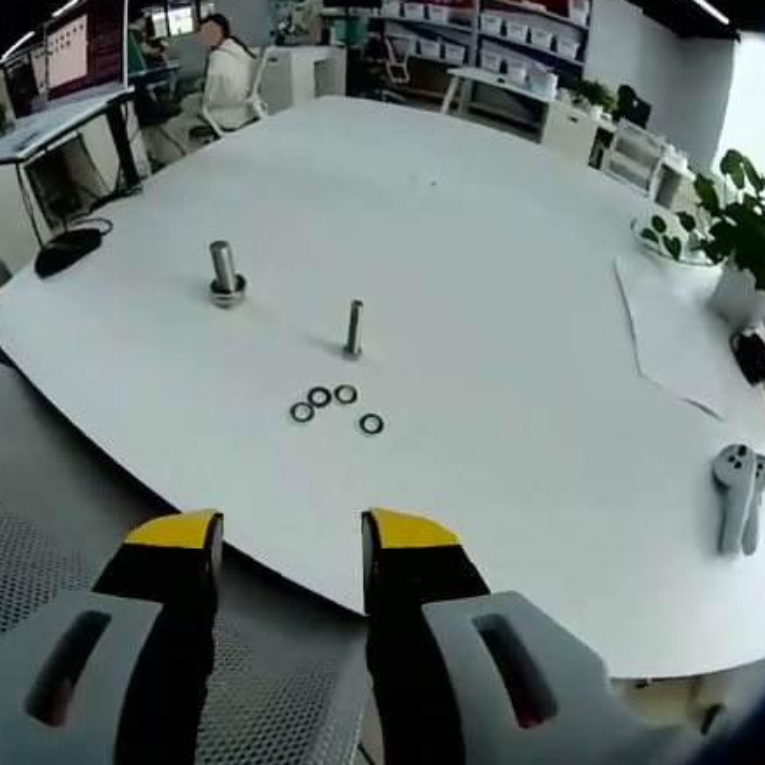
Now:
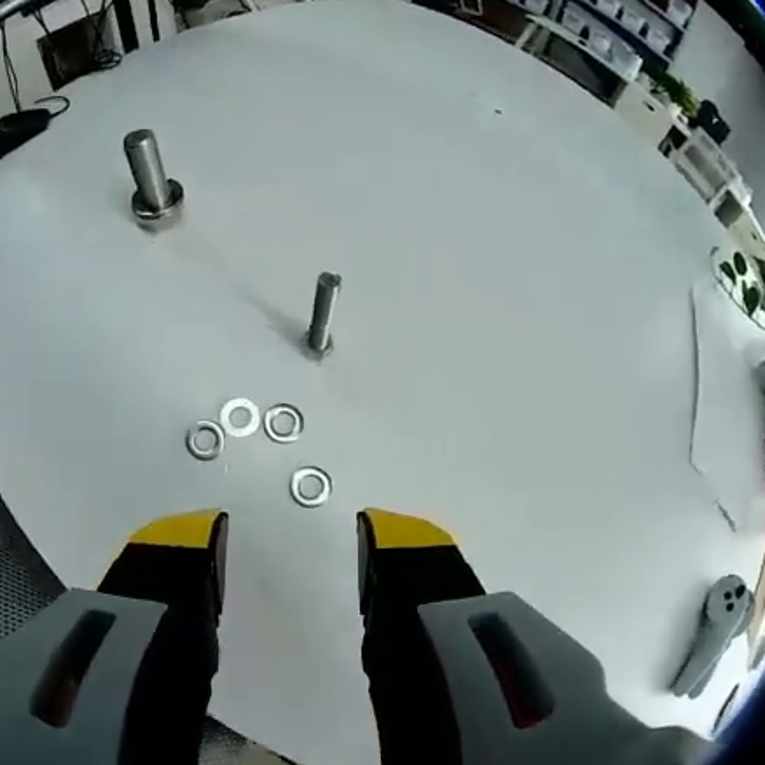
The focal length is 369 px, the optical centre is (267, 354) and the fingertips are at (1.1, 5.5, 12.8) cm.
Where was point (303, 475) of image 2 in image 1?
[365, 420]
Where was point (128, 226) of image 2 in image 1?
[208, 306]
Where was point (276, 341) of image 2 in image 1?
[324, 355]
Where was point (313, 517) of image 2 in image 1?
[378, 442]
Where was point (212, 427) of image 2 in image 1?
[304, 402]
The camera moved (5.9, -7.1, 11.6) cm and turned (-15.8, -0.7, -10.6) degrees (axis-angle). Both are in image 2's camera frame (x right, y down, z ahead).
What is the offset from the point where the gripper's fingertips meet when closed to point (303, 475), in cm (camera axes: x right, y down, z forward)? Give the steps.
In image 1: (365, 420)
Lens distortion: small
Corrected for the turn = (365, 420) rotated by (15.8, 0.7, 10.6) degrees = (364, 335)
Disparity in y = 335 - 475 = -140 px
Pixels from centre = 335 - 354 = -19 px
Depth = (focal length * move down - pixels from centre * move ahead) / disparity = (369 * (-7.1) - (-19) * 11.6) / (-140) = (-2619.9 - (-220.4)) / (-140) = -2399.5 / (-140) = 17.1 cm
Right of the camera ≈ 1.8 cm
Down from the camera ≈ 5.8 cm
From the fingertips = (right, down, depth) - fingertips = (1.8, 5.8, 17.1) - (1.1, 5.5, 12.8) = (0.7, 0.3, 4.3) cm
Between the fingers? no
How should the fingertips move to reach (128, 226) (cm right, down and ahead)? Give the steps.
In image 1: (208, 306)
Lens distortion: too large to triangulate
Depth ≈ 23.6 cm
Right of the camera ≈ -9.8 cm
Down from the camera ≈ -9.0 cm
From the fingertips = (right, down, depth) - fingertips = (-9.8, -9.0, 23.6) - (1.1, 5.5, 12.8) = (-10.9, -14.5, 10.8) cm
Between the fingers? no
